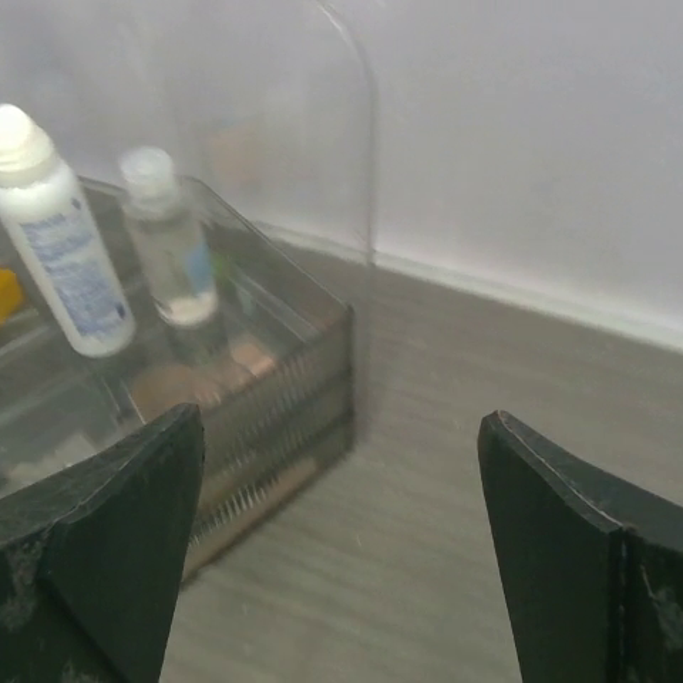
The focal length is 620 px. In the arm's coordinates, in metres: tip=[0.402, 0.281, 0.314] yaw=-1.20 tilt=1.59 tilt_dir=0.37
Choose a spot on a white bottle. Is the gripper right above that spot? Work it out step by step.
White bottle: at (33, 188)
Where the gripper would land: below the picture
Gap right in the picture ≈ -0.153 m
Gap up in the picture ≈ 0.174 m
Picture right, in the arm's axes = (cos(yaw), sin(yaw)) = (cos(-1.20), sin(-1.20)) = (0.362, -0.932)
Picture up, in the arm's axes = (-sin(yaw), cos(yaw)) = (0.932, 0.362)
Move = gap right × picture right + gap up × picture up = -0.153 × (0.362, -0.932) + 0.174 × (0.932, 0.362) = (0.107, 0.206) m
New position = tip + move = (0.402, 0.281) + (0.107, 0.206) = (0.509, 0.487) m
Distance to move = √(0.107² + 0.206²) = 0.232 m
Lined up (within 0.02 m)? 0.232 ≥ 0.02, so no
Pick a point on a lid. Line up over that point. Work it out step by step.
Lid: at (17, 152)
Where the gripper would land: below the picture
Gap right in the picture ≈ -0.155 m
Gap up in the picture ≈ 0.177 m
Picture right, in the arm's axes = (cos(yaw), sin(yaw)) = (cos(-1.20), sin(-1.20)) = (0.362, -0.932)
Picture up, in the arm's axes = (-sin(yaw), cos(yaw)) = (0.932, 0.362)
Move = gap right × picture right + gap up × picture up = -0.155 × (0.362, -0.932) + 0.177 × (0.932, 0.362) = (0.109, 0.209) m
New position = tip + move = (0.402, 0.281) + (0.109, 0.209) = (0.511, 0.490) m
Distance to move = √(0.109² + 0.209²) = 0.236 m
Lined up already (within 0.02 m)? 0.236 ≥ 0.02, so no
